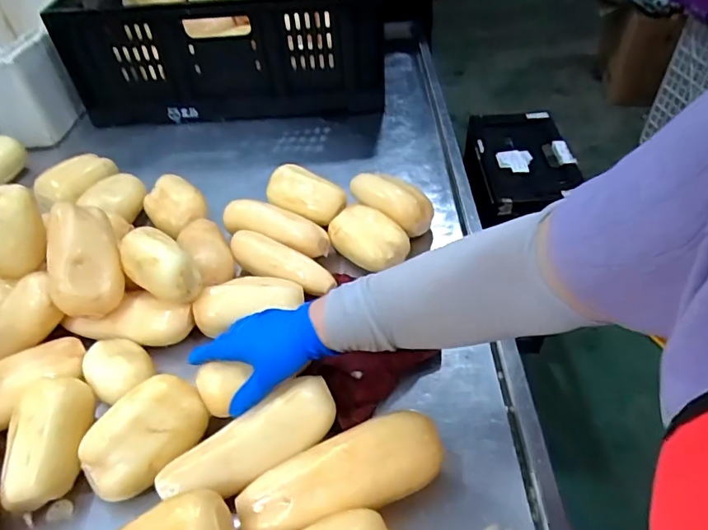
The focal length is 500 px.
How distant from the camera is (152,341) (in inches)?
24.28

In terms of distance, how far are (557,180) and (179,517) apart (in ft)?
3.61

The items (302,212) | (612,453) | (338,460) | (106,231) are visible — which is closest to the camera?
(338,460)

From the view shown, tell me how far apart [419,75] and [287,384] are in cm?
82.4

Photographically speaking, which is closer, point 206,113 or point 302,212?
point 302,212

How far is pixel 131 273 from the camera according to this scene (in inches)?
23.66

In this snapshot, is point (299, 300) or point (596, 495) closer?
point (299, 300)

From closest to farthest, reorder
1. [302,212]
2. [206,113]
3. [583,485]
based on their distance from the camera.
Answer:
1. [302,212]
2. [206,113]
3. [583,485]

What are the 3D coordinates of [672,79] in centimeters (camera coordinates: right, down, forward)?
(126.9, -74.0, 200.1)

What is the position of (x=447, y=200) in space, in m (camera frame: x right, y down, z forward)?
(0.154, -0.106, 0.823)

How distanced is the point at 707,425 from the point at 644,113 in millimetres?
2724

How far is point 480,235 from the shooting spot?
1.401 ft

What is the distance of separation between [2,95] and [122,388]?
71.9 centimetres

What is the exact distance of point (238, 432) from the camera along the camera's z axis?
484 millimetres

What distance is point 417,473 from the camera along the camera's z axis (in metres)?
0.46

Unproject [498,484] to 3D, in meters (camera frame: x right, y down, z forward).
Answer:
(0.141, 0.215, 0.492)

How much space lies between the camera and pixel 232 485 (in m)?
0.47

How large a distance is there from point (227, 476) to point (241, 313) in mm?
193

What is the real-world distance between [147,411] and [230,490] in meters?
0.12

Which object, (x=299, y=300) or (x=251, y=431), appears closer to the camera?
(x=251, y=431)

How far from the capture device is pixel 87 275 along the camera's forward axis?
1.925 ft

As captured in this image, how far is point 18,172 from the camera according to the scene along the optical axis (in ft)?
2.98

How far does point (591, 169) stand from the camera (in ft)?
6.95
